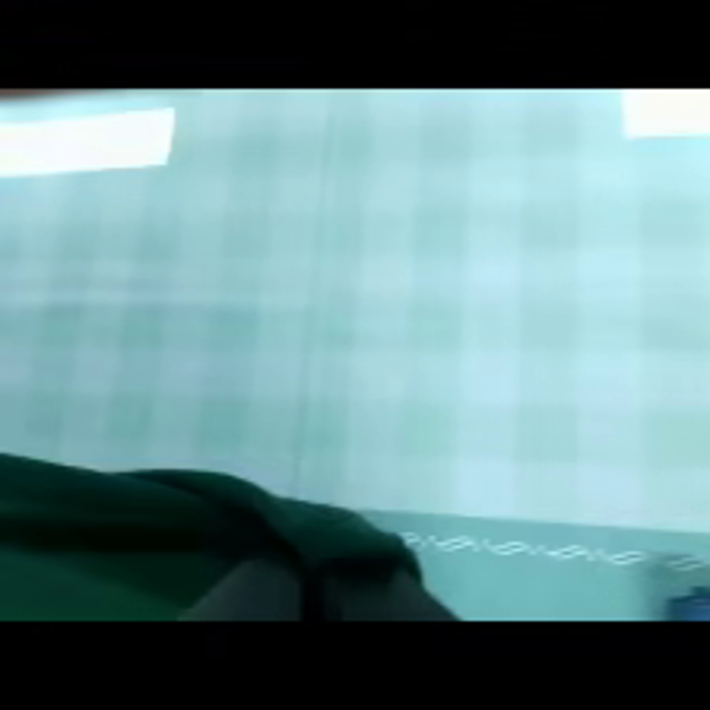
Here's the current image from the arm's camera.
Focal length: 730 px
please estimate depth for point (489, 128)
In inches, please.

21.6 in.

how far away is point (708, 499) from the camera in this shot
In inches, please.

17.7 in.

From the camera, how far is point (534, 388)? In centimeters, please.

49.6 cm.

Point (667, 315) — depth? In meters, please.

0.484 m.

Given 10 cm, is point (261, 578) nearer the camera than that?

No.

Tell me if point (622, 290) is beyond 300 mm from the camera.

Yes.

